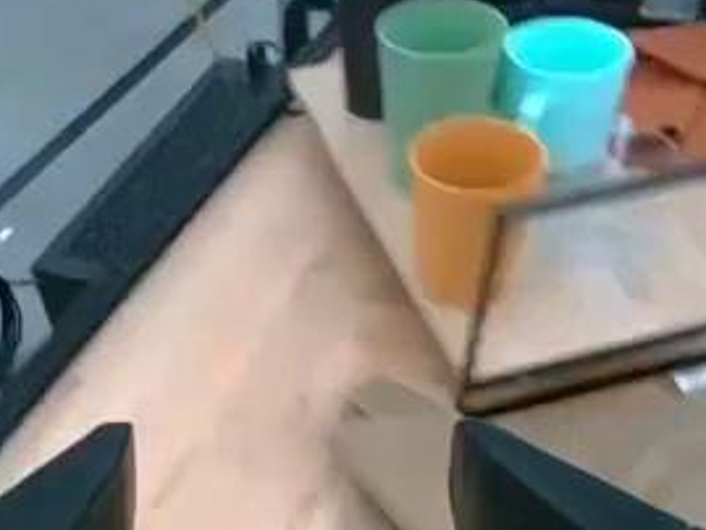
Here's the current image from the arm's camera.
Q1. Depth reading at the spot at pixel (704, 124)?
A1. ~83.4 cm.

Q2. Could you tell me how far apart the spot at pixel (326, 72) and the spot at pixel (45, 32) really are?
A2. ~242.7 cm.

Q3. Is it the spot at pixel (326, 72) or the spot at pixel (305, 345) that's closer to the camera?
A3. The spot at pixel (305, 345).

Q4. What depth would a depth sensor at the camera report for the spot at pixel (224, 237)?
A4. ~70.6 cm.

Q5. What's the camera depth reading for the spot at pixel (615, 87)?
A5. ~63.7 cm.

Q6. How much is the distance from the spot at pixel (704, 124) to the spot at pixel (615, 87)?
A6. ~23.8 cm.

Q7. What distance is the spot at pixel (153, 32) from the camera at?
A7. ~290.2 cm.

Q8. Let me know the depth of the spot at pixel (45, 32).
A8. ~290.6 cm.

